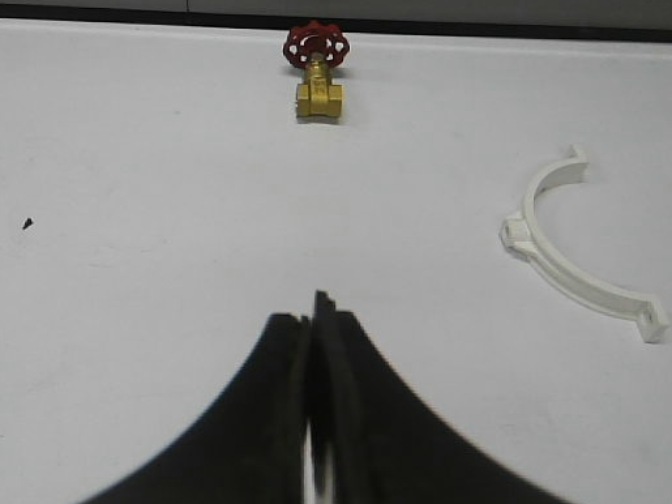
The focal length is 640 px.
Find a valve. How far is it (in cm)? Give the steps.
Position in the image: (315, 47)
Opposite edges: (316, 21), (316, 114)
Apparent span = 114 - 21 = 93 px
Physical span: about 7.1 cm
Distance from the camera = focal length * physical span / apparent span = 640 * 7.1 / 93 = 48.9 cm
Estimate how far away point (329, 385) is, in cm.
9.8
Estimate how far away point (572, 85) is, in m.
0.538
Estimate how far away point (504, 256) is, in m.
0.410
